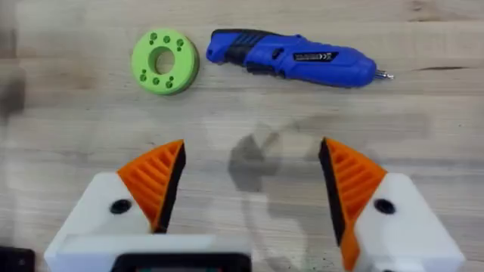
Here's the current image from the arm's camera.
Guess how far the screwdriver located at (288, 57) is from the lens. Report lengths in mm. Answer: Roughly 320 mm
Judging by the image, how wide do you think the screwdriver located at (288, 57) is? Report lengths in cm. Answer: Roughly 4.8 cm
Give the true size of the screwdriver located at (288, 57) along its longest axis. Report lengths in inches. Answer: Roughly 8.7 in
